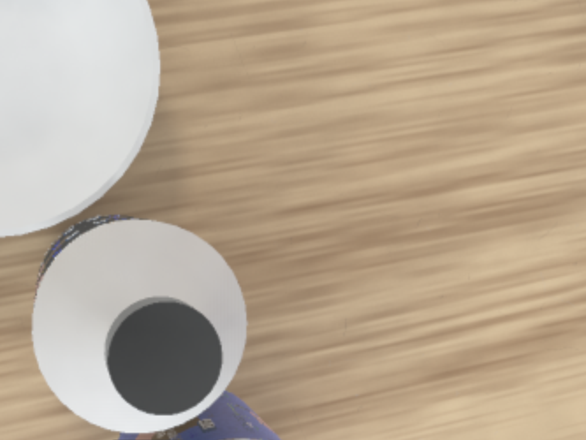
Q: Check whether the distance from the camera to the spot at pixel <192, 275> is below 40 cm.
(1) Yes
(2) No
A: (1)
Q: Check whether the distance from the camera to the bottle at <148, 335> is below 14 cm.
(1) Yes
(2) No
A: (2)
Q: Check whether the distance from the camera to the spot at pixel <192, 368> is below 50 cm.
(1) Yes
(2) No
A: (1)
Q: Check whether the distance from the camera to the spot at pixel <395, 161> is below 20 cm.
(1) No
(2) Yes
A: (1)
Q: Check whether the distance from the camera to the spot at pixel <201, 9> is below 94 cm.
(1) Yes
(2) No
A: (1)
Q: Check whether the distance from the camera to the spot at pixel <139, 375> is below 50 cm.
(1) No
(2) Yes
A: (2)
